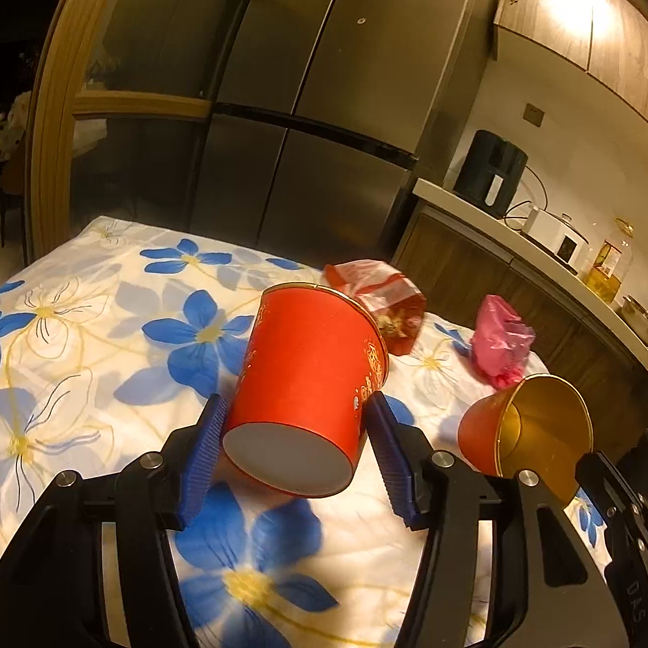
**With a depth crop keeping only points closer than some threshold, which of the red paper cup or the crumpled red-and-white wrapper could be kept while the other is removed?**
the red paper cup

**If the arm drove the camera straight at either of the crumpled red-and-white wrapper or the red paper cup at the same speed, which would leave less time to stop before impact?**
the red paper cup

